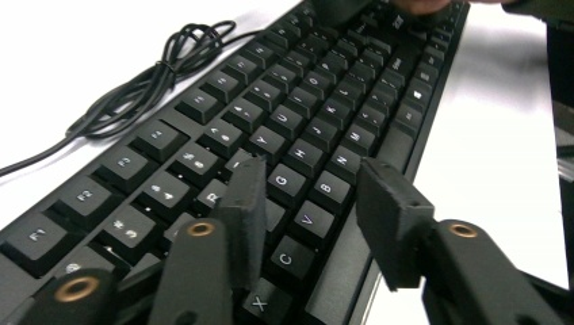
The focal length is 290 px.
How much further away from here is point (435, 64) than point (283, 251) in cm? Answer: 10.2
Would point (134, 217) be farther from the viewpoint than point (243, 90)? Write 1 for yes and 0 for no. Answer: 0
Along the viewing direction, how far away is point (393, 126) in cm? Answer: 16.9
What's the z-distance of point (79, 145) from the camera in cm? Answer: 14.8
